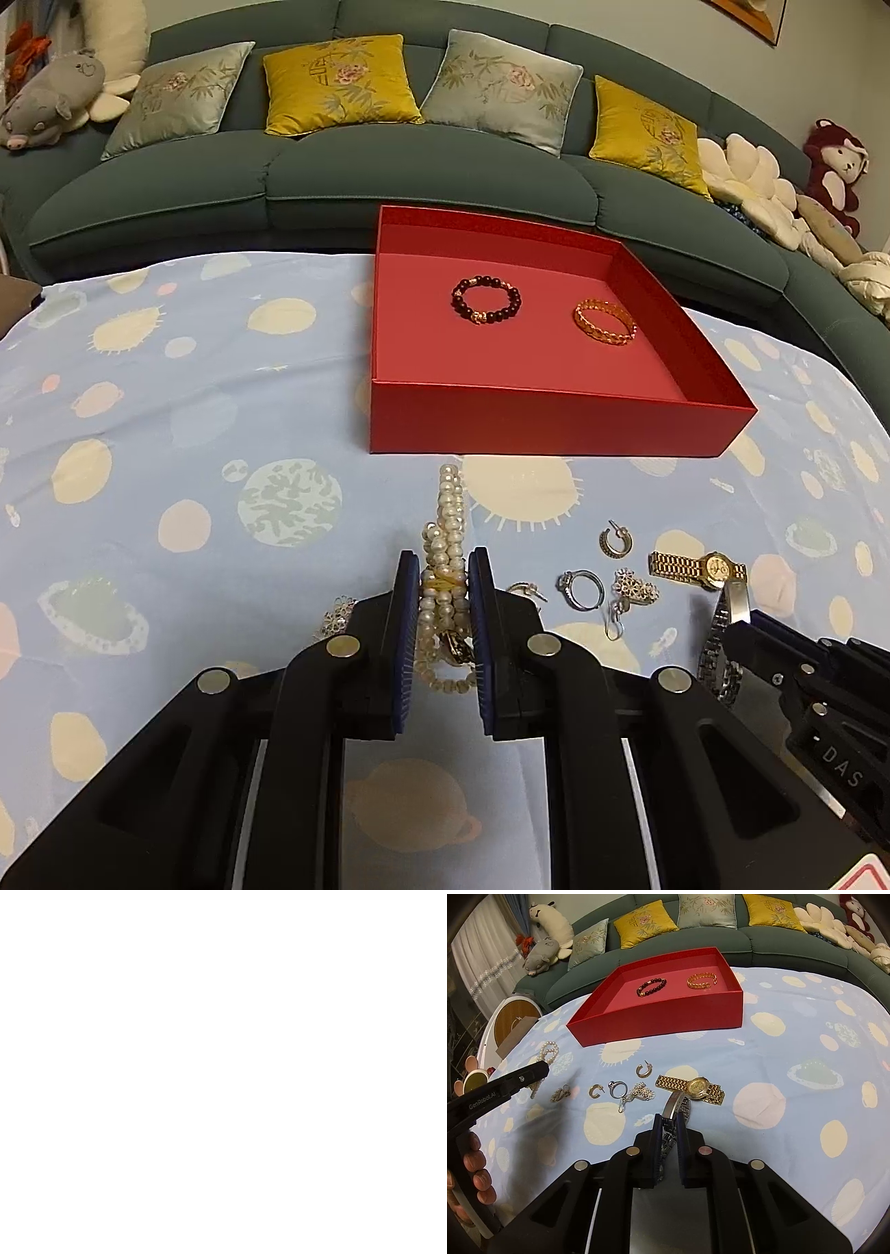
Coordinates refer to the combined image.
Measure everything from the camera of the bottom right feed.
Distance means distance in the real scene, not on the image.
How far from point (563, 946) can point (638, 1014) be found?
1.685m

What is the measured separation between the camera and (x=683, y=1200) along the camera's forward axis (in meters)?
0.100

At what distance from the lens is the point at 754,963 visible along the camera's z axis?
65.2 centimetres

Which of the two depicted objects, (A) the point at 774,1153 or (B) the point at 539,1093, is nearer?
(A) the point at 774,1153

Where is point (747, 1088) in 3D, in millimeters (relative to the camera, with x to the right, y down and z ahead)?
(71, 13, 141)

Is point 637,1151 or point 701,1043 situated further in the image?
point 701,1043

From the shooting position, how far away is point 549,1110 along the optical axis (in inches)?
7.53

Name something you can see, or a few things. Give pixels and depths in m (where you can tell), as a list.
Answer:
- light blue patterned cloth (793, 1060): 0.142 m
- pearl necklace (549, 1052)
- dark bead bracelet (651, 986)
- silver ring (617, 1088)
- gold bangle (701, 980)
- gold watch (693, 1086): 0.150 m

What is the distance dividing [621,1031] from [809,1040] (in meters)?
0.241

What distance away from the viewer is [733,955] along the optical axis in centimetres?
63.7

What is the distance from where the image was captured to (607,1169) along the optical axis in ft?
0.202

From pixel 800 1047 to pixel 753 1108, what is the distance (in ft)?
0.322

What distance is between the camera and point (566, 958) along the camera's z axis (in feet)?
3.487

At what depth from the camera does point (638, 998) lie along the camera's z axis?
30.1 centimetres

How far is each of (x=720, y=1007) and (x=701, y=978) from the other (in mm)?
169

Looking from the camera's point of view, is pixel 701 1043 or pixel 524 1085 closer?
pixel 524 1085

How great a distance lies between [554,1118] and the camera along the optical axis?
180mm

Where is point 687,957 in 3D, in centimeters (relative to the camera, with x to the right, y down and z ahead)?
(4.2, -25.9, 31.4)
